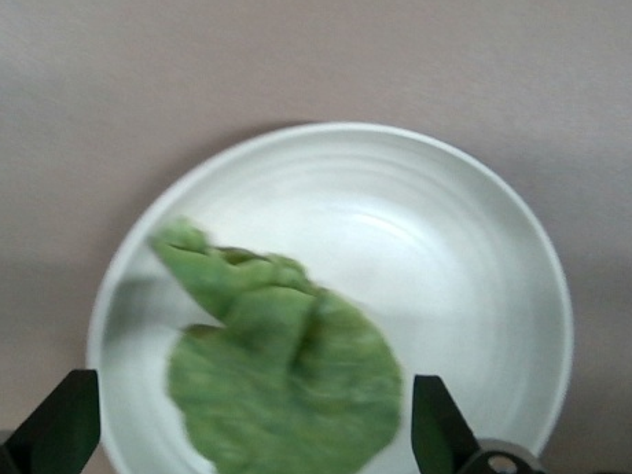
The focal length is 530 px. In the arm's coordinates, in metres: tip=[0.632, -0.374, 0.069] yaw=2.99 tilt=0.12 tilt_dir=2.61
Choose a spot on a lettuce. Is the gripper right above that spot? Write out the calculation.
Lettuce: pixel (286, 384)
Where the gripper would land: (250, 333)
Offset right in the picture ≈ 0.015 m
Offset up in the picture ≈ -0.025 m
Picture right, in the arm's axes = (cos(yaw), sin(yaw)) = (cos(2.99), sin(2.99)) = (-0.989, 0.151)
Picture up, in the arm's axes = (-sin(yaw), cos(yaw)) = (-0.151, -0.989)
Move = offset right × picture right + offset up × picture up = 0.015 × (-0.989, 0.151) + (-0.025) × (-0.151, -0.989) = (-0.011, 0.027) m
Goal = tip + move = (0.632, -0.374) + (-0.011, 0.027) = (0.621, -0.347) m
Distance to move = √((-0.011)² + 0.027²) = 0.029 m
Lined up (within 0.02 m)? 0.029 ≥ 0.02, so no
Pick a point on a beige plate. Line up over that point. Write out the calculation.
Beige plate: pixel (451, 247)
Where the gripper would land: (250, 333)
Offset right in the picture ≈ 0.088 m
Offset up in the picture ≈ 0.030 m
Picture right, in the arm's axes = (cos(yaw), sin(yaw)) = (cos(2.99), sin(2.99)) = (-0.989, 0.151)
Picture up, in the arm's axes = (-sin(yaw), cos(yaw)) = (-0.151, -0.989)
Move = offset right × picture right + offset up × picture up = 0.088 × (-0.989, 0.151) + 0.030 × (-0.151, -0.989) = (-0.092, -0.016) m
Goal = tip + move = (0.632, -0.374) + (-0.092, -0.016) = (0.540, -0.390) m
Distance to move = √((-0.092)² + (-0.016)²) = 0.093 m
Lined up already (within 0.02 m)? 0.093 ≥ 0.02, so no
